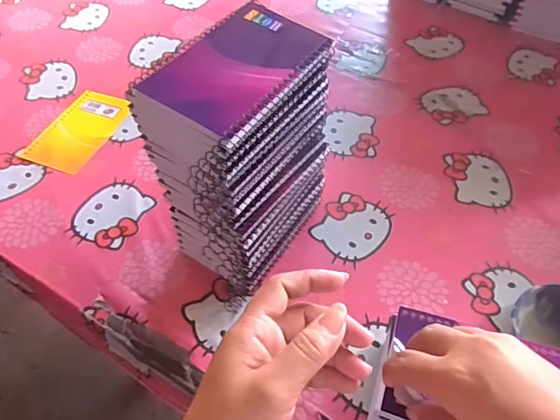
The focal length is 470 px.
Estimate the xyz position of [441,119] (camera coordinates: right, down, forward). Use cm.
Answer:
(20.8, -11.5, 58.1)

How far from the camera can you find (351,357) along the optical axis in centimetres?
28.5

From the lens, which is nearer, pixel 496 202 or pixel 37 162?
pixel 496 202

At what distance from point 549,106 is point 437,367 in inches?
19.71

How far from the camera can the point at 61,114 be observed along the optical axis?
60.0 centimetres

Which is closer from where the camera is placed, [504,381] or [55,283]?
[504,381]

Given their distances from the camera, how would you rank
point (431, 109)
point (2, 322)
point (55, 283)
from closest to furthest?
point (55, 283)
point (431, 109)
point (2, 322)

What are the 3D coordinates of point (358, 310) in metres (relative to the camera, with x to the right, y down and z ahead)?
(0.074, 0.094, 0.436)

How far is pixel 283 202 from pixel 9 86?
1.471 feet

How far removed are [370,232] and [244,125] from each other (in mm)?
237

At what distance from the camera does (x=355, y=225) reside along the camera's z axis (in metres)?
0.491

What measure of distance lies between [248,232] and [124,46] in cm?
44.2

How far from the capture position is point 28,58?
0.663 m

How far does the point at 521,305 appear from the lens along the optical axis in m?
0.411

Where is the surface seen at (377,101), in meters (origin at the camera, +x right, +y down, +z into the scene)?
(0.129, -0.142, 0.601)

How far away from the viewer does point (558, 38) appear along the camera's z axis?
65.9cm

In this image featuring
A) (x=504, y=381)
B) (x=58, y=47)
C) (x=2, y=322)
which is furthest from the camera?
(x=2, y=322)

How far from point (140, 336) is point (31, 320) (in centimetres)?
111.1

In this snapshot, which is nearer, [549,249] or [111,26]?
[549,249]

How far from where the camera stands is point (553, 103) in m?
0.597

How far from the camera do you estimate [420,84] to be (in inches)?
24.43

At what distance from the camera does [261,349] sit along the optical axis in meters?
0.255

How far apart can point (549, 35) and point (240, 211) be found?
1.935 ft
